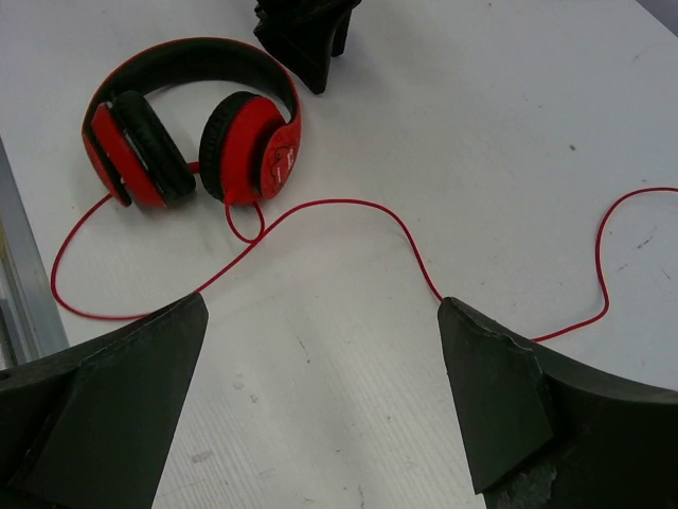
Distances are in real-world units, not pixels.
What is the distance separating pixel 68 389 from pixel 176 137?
0.359 m

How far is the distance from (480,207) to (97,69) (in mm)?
401

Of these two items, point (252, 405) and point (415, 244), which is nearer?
point (252, 405)

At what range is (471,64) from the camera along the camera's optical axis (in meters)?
0.440

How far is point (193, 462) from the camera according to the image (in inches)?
11.28

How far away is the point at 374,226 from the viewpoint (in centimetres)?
36.2

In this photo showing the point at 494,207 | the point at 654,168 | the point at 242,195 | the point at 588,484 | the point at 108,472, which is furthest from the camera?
the point at 654,168

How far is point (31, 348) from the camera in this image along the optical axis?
310 mm

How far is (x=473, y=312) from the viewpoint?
12.7cm

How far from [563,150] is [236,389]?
0.371 metres

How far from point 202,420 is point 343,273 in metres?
0.154

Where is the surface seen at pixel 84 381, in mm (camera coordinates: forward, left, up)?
(79, 49, -23)

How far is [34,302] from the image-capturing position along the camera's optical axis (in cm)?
32.4

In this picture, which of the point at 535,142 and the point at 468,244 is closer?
the point at 468,244

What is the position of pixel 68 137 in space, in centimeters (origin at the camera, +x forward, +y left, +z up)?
(38.3, 25.3, 11.5)

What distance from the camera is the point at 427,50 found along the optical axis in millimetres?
444

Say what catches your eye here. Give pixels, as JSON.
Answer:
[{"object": "thin red cable", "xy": [360, 203]}]

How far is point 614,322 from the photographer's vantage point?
13.35 inches
